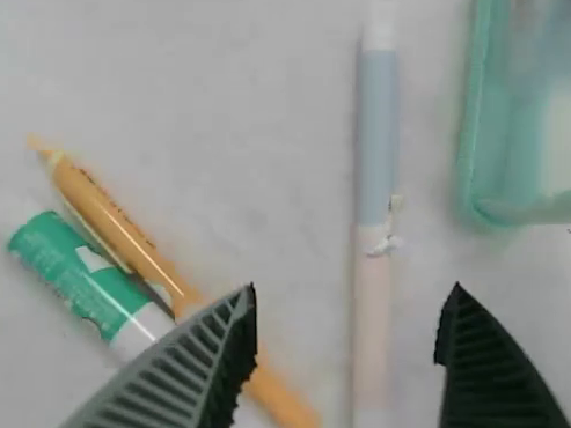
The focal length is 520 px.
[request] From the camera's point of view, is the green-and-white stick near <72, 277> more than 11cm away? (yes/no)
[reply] yes
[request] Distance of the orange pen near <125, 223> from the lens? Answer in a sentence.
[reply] The z-distance from the camera to the orange pen near <125, 223> is 18.5cm.
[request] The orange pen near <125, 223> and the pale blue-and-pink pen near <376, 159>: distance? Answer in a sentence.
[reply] The distance of the orange pen near <125, 223> from the pale blue-and-pink pen near <376, 159> is about 9.2cm.
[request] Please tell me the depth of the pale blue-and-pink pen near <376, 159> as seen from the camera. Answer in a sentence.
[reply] The estimated depth of the pale blue-and-pink pen near <376, 159> from the camera is 18.4cm.
